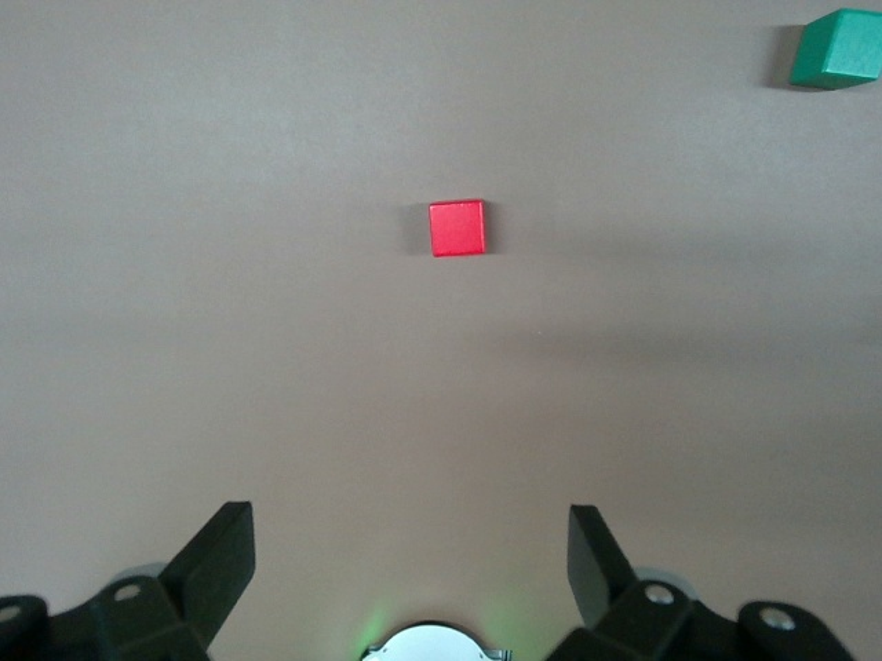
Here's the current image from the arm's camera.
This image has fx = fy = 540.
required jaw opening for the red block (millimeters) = 49
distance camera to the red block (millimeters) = 496
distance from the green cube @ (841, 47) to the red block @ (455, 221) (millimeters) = 351
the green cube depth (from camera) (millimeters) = 442
